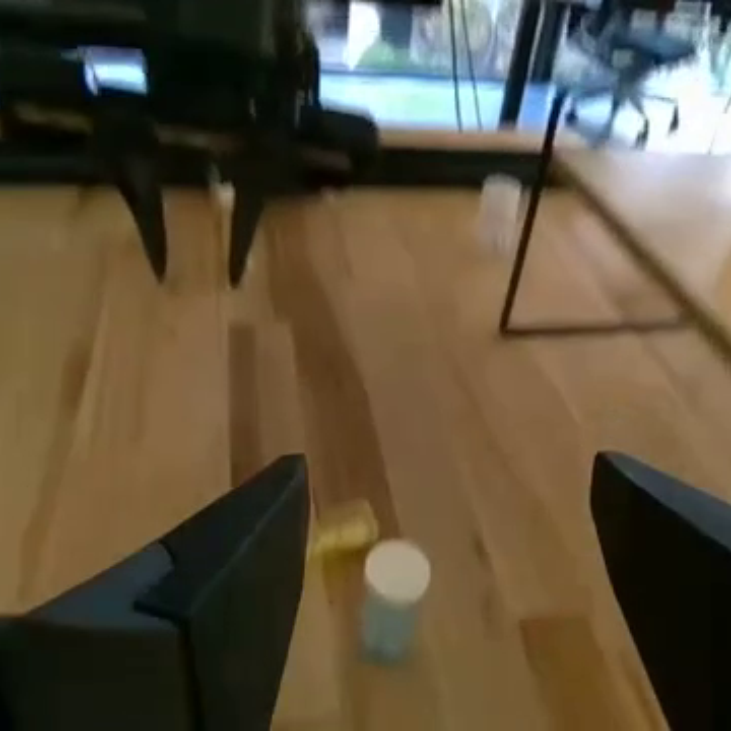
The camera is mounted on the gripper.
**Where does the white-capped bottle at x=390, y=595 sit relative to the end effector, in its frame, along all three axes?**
Left by 14 mm, down by 118 mm, forward by 113 mm

